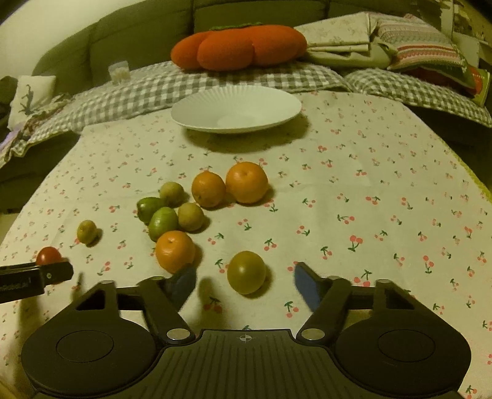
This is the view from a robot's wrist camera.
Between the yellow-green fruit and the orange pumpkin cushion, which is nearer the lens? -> yellow-green fruit
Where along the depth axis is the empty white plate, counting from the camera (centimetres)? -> 39.3
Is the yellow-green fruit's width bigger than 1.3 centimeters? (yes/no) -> yes
